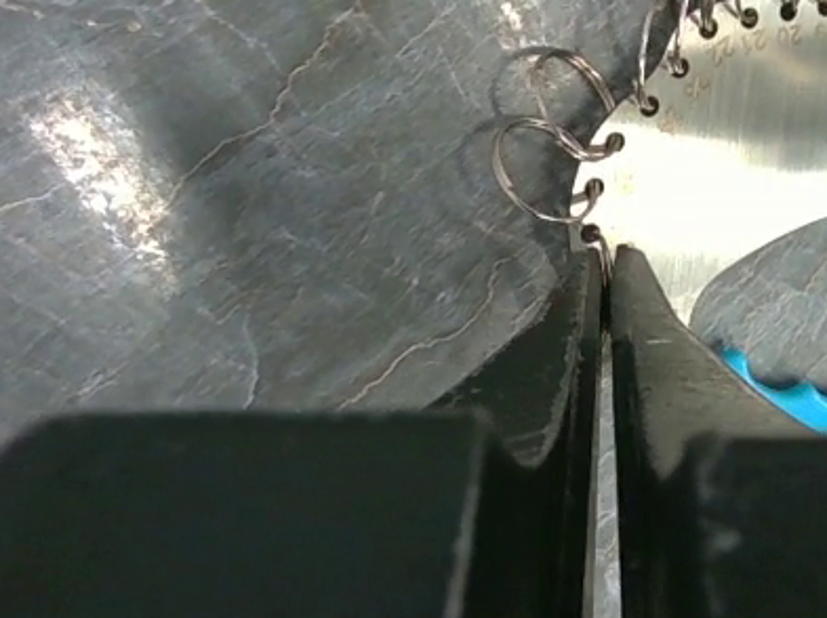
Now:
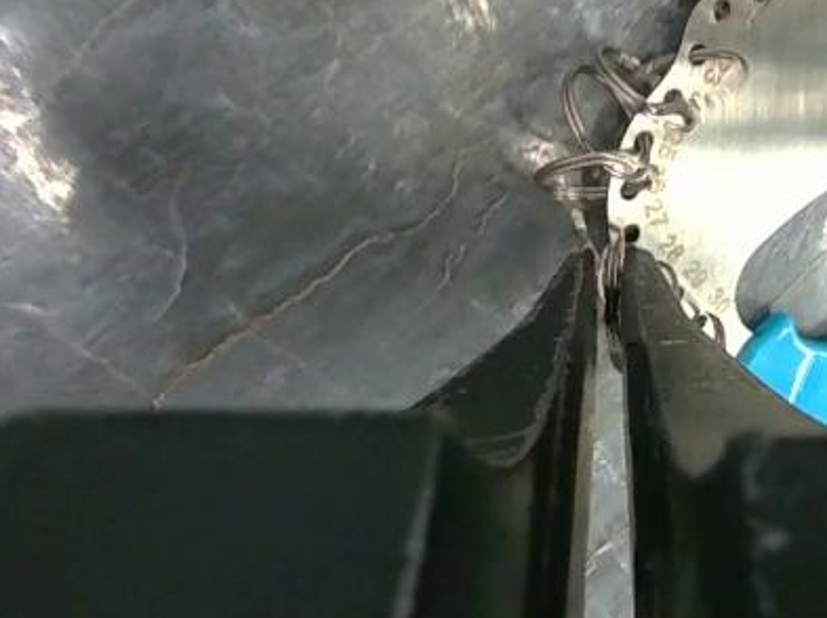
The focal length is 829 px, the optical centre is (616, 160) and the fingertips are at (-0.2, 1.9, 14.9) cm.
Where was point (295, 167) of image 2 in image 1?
[348, 286]
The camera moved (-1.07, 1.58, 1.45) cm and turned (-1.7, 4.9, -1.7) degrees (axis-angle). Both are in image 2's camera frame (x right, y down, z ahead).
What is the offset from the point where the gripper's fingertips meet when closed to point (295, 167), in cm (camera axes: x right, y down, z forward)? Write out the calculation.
Same point in image 1: (348, 286)
Lens distortion: small
With the camera's turn undone = (348, 286) rotated by (1.7, -4.9, 1.7) degrees = (265, 255)
Parallax in y = 255 - 167 = 88 px
Pixels from centre = 255 - 160 = 95 px
Depth = (focal length · move down - pixels from centre · move ahead) / parallax = (829 · 1.58 - 95 · 1.45) / 88 = (1309.82 - 137.75) / 88 = 1172.07 / 88 = 13.3 cm
Right of the camera = (x - centre x) · depth / focal length = (295 - 616) · 13.3 / 829 = -5.1 cm
Down from the camera = (y - centre y) · depth / focal length = (167 - 160) · 13.3 / 829 = 0.1 cm
From the fingertips = (right, down, depth) - fingertips = (-5.1, 0.1, 13.3) - (-0.2, 1.9, 14.9) = (-4.9, -1.8, -1.6) cm
Between the fingers? no
